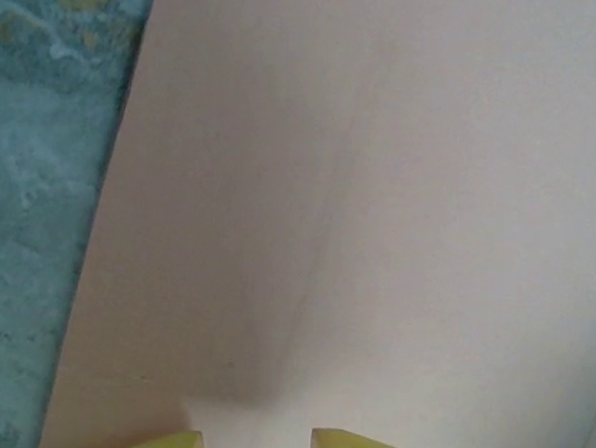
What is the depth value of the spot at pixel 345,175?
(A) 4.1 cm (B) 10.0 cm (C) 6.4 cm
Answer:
(B)
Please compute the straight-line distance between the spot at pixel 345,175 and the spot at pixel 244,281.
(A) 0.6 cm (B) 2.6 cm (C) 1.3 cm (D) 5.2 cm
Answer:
(B)
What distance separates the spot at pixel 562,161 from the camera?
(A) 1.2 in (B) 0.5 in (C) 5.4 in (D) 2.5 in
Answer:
(C)
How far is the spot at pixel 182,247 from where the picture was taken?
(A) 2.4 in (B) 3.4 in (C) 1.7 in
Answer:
(B)
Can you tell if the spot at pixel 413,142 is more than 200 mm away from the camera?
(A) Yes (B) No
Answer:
(B)
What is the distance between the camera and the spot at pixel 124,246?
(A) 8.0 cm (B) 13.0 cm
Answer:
(A)
